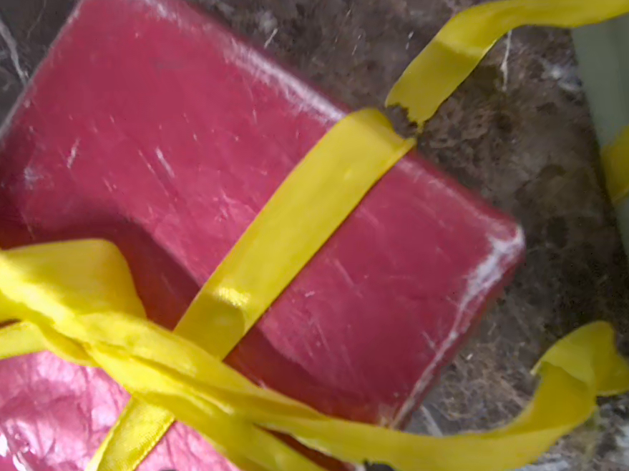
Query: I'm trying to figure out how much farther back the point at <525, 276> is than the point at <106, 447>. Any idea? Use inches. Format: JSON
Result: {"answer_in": 2.6}
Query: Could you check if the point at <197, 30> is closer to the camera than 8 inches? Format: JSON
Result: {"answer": true}
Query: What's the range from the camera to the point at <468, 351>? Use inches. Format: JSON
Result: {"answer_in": 7.3}
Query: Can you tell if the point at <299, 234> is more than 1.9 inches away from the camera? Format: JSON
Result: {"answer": true}
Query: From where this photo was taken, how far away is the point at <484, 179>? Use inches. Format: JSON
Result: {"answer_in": 7.4}
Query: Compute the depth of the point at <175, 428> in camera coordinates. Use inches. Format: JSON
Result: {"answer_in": 4.6}
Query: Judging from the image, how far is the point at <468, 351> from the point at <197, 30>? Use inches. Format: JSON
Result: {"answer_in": 5.5}
